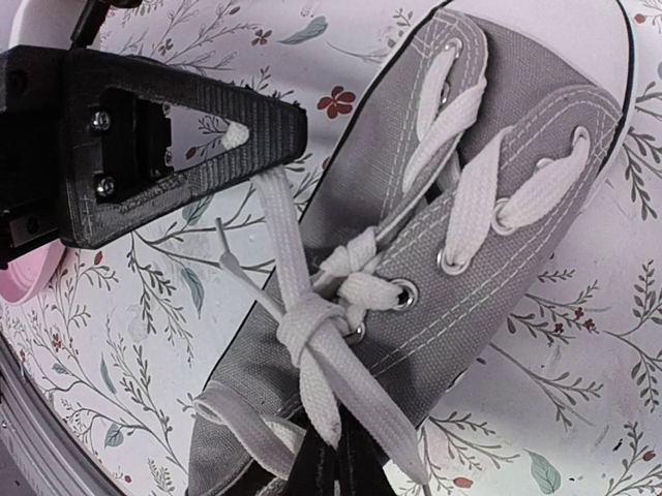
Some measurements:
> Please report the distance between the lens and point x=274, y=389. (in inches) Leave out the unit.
4.1
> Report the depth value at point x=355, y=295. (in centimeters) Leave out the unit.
8.9
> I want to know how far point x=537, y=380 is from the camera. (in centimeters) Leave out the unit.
11.3
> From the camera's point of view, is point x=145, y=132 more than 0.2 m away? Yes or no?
No
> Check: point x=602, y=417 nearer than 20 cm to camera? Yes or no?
Yes
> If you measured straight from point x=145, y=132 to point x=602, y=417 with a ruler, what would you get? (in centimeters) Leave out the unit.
20.7
